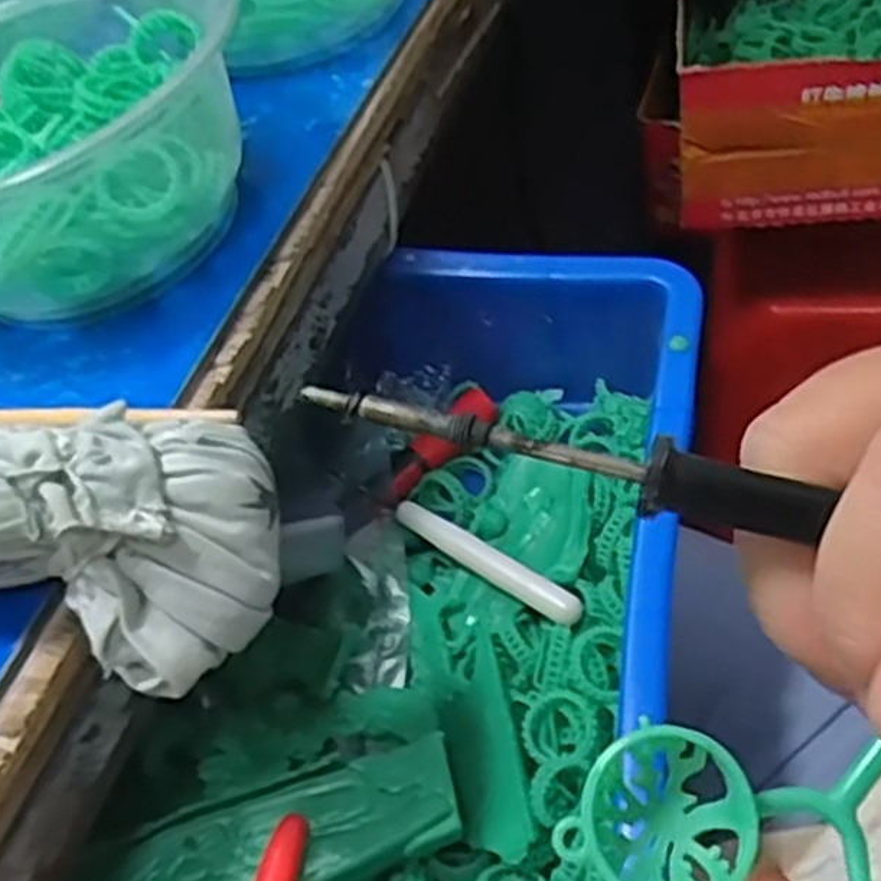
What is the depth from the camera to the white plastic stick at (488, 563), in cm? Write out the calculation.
Opposite edges: (396, 509), (580, 618)
Real size across the view ≈ 7.6 cm
Size in the image = √((580 - 396)² + (618 - 509)²) = 214 px
Focal length ≈ 990 px
Distance from the camera = focal length · real size / size in the image = 990 · 7.6 / 214 = 35.2 cm
